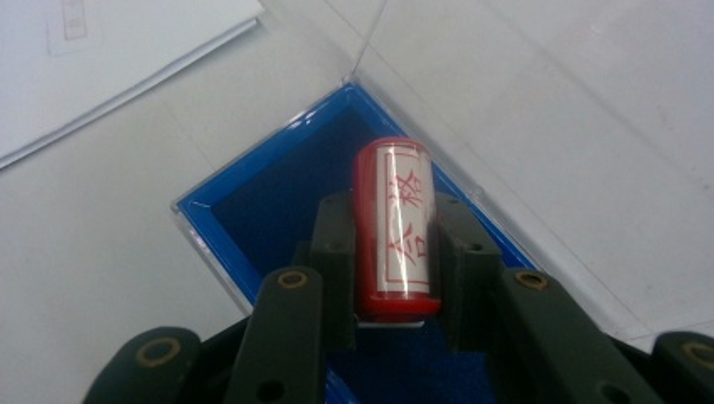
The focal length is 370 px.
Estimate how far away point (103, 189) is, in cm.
14.4
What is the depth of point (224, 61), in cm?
16.5
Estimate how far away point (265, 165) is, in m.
0.135
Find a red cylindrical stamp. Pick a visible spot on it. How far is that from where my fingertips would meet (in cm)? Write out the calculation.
Where the fingertips would meet: at (385, 222), depth ≈ 11.2 cm
Red cylindrical stamp: at (394, 207), depth ≈ 9.0 cm
Ahead = object depth − fingertip depth = 9.0 − 11.2 = -2.2 cm
Right of the fingertips ≈ 0.1 cm
Down from the fingertips ≈ -0.5 cm
Distance = √(ahead² + right² + down²) = √((-2.2)² + 0.1² + (-0.5)²) = 2.3 cm
